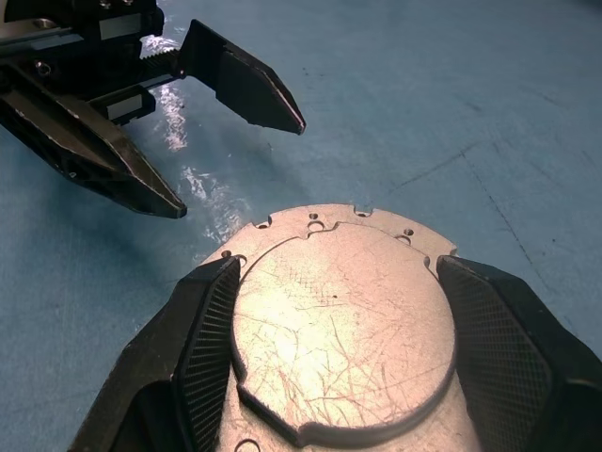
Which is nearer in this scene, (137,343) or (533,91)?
(137,343)

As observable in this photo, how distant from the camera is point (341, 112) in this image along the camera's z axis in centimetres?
21.7

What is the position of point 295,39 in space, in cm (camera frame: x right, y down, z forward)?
(-0.1, -14.1, 27.4)

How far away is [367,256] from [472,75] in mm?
211

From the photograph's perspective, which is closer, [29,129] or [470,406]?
[470,406]

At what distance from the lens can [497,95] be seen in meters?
0.24

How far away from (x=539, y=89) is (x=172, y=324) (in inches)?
10.99

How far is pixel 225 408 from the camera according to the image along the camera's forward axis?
8.1 cm

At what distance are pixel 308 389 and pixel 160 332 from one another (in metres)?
0.03

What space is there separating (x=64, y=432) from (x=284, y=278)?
0.265 ft

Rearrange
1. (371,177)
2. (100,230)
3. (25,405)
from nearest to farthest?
(25,405) < (100,230) < (371,177)

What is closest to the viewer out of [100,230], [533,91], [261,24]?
[100,230]

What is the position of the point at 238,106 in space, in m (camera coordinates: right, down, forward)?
(-0.029, -0.059, 0.181)

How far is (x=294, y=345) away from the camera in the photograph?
3.43 inches

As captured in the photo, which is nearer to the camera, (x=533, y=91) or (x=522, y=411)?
(x=522, y=411)

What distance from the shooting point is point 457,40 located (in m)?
0.29

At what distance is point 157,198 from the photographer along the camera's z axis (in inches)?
4.57

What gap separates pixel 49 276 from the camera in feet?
0.46

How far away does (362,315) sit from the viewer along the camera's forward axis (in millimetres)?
92

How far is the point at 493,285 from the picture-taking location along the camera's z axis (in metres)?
0.08

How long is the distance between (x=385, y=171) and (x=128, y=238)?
0.408 ft

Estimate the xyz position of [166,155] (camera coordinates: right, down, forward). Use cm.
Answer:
(-6.6, -3.7, 18.7)
